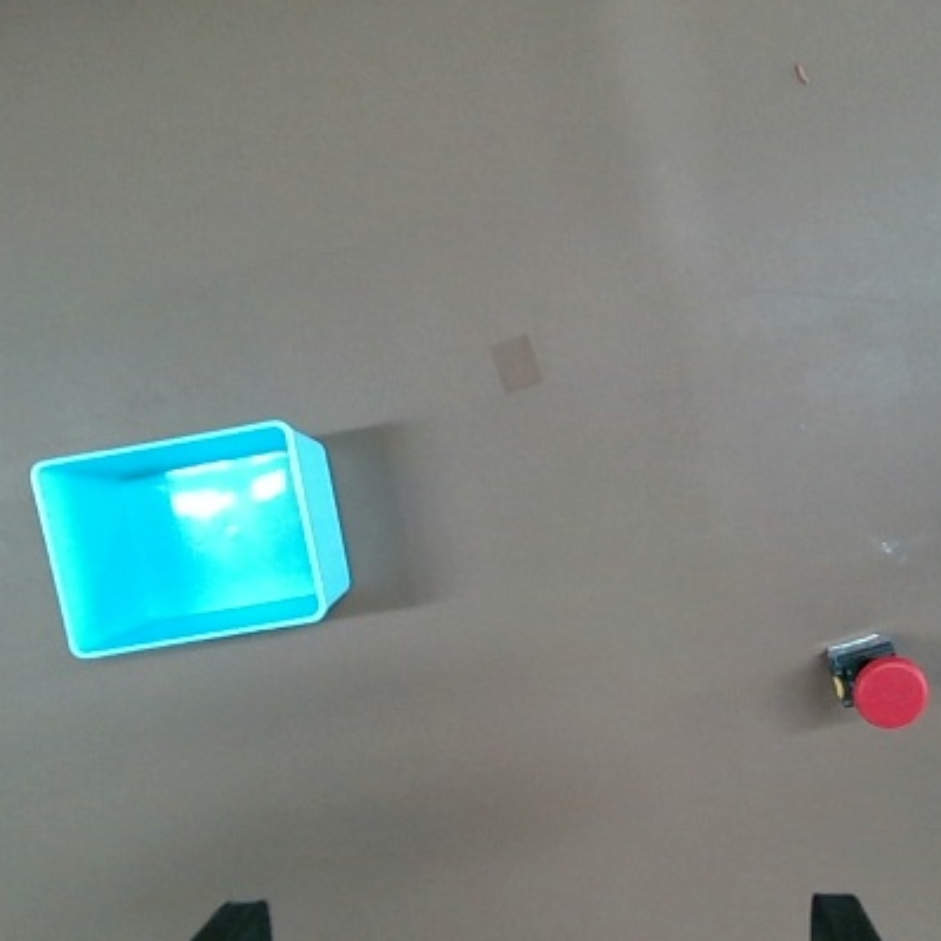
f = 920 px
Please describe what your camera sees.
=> I'm looking down at a plain grey-brown surface with an empty, bright blue rectangular container on the left. On the lower right is a small dark device with a round red top, which looks like a push button. The dark tips of my gripper show at the bottom edge.
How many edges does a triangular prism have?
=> A triangular prism has nine edges.
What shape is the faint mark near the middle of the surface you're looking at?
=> It is a small, roughly rectangular patch slightly different in shade from the surface around it.
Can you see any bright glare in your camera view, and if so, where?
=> Yes, there are bright white reflections on the inside of the blue container.
How far to go forward till I'm level with the cyan box at (199, 626)? A rough figure will do.
=> 36 centimetres.
The cyan box at (199, 626) is on the left or the right of the end effector?
=> Left.
